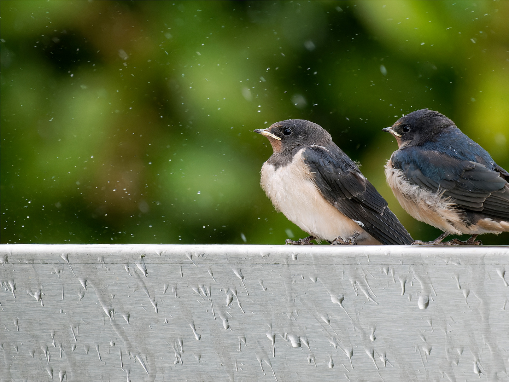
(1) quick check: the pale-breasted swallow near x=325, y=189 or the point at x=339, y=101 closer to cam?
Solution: The pale-breasted swallow near x=325, y=189
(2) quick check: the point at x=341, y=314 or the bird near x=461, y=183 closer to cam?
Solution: The point at x=341, y=314
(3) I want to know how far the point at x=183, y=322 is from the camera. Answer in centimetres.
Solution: 38.9 centimetres
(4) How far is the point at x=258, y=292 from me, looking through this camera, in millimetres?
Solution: 389 millimetres
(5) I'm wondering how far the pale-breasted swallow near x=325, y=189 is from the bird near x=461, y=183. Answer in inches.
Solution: 3.6 inches
